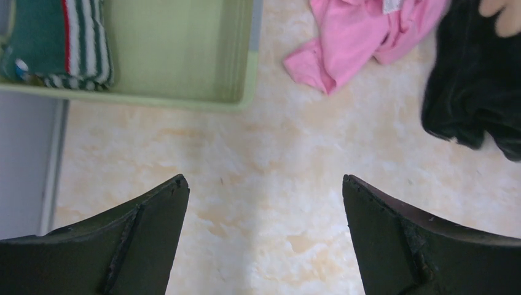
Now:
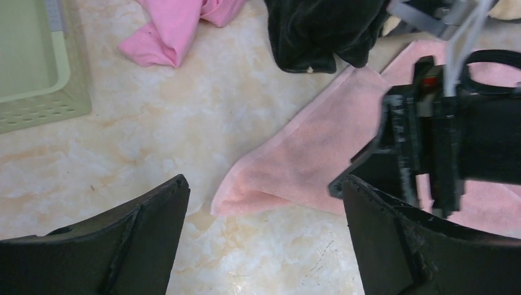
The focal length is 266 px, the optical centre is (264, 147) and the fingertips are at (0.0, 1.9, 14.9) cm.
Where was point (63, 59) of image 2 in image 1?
[252, 80]
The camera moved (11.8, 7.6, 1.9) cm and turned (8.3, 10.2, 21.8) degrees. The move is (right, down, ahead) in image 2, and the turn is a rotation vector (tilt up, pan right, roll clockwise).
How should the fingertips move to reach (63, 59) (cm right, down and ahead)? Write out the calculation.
Match in image 1: (252, 80)
Lens distortion: small
Corrected for the turn = (252, 80) rotated by (-8.3, -10.2, -21.8) degrees = (188, 136)
Parallax in x = 188 − 63 = 125 px
Pixels from centre = 188 − 264 = -76 px
Depth = (focal length × move right − pixels from centre × move ahead) / parallax = (266 × 11.8 − (-76) × 1.9) / 125 = (3138.8 − (-144.4)) / 125 = 3283.2 / 125 = 26.3 cm
Right of the camera ≈ -20.2 cm
Down from the camera ≈ -8.8 cm
From the fingertips = (right, down, depth) − fingertips = (-20.2, -8.8, 26.3) − (0.0, 1.9, 14.9) = (-20.2, -10.7, 11.4) cm
Is that point where the fingertips would close? no
